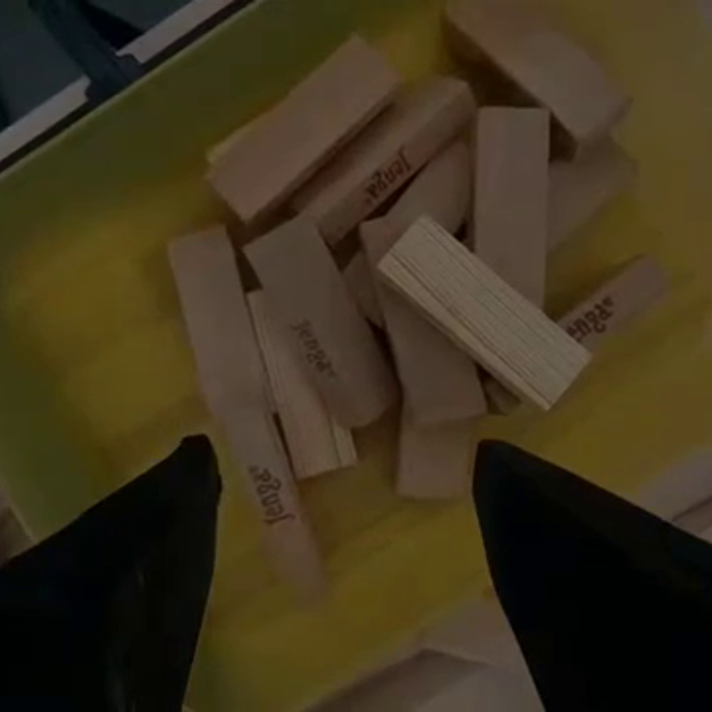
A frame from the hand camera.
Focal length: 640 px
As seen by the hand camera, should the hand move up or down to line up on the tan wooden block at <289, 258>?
Up
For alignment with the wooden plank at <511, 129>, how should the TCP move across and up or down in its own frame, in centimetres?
Right: 6.3 cm; up: 5.6 cm
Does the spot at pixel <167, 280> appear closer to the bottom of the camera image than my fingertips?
No
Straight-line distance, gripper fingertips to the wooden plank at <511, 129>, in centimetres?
About 16.2 cm
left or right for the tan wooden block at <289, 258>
Left
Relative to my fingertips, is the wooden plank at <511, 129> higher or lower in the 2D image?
Higher
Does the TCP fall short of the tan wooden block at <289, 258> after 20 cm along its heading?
No
